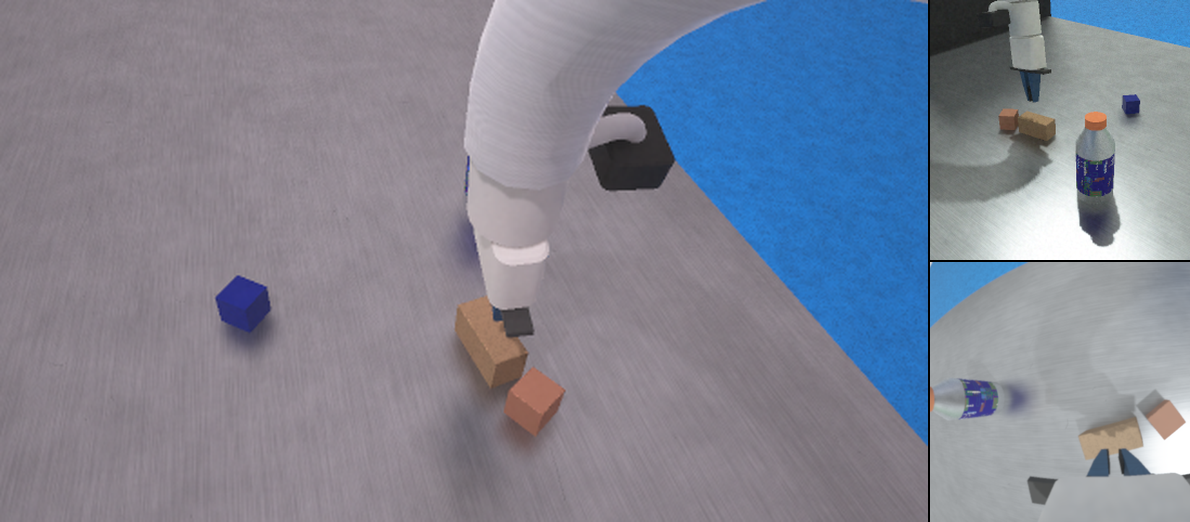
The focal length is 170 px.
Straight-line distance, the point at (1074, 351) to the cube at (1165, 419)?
Roughly 5.5 in in a straight line.
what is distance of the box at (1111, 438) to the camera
It's about 6.6 in away.
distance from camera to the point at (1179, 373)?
6.6 in or so.
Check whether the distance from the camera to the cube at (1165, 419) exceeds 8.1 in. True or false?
False.
